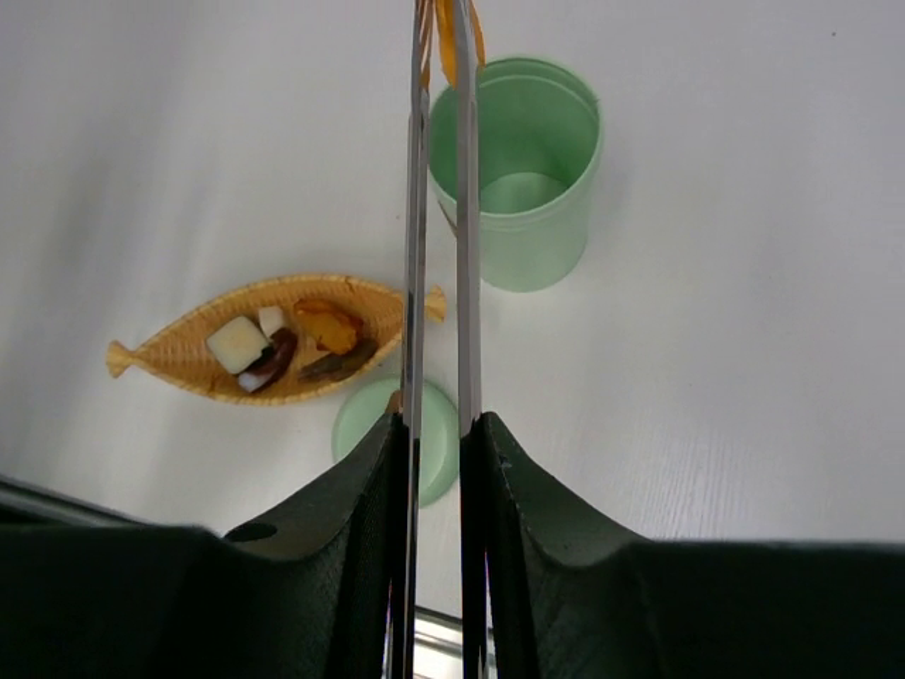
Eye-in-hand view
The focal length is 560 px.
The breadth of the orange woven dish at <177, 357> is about 104mm.
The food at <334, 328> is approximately 33mm in width.
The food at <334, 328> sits 442mm from the camera.
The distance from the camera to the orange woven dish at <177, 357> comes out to 474mm.
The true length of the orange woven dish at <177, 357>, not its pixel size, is 247mm.
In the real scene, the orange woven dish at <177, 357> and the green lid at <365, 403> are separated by 173mm, point to point.
